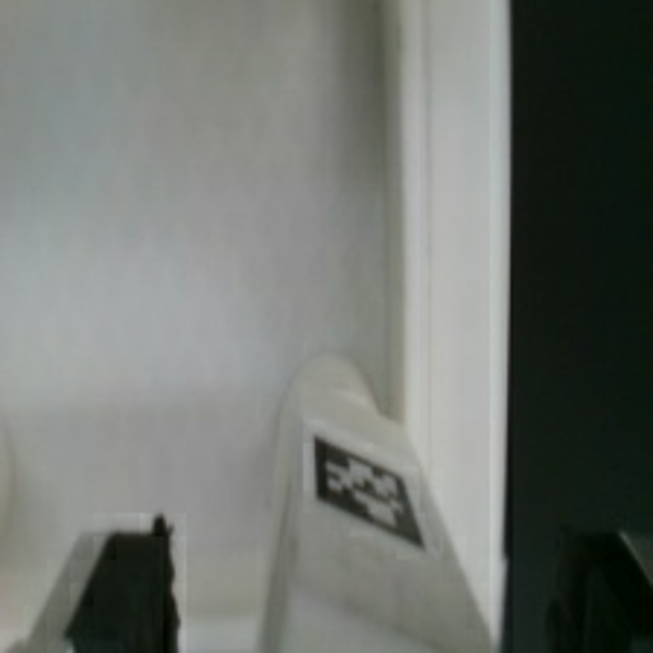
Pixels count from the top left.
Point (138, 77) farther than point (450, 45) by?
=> 2.2 cm
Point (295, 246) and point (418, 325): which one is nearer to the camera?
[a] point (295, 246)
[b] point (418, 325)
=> b
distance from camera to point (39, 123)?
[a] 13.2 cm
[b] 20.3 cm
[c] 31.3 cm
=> a
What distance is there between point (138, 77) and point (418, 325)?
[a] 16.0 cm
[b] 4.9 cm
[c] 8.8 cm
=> c
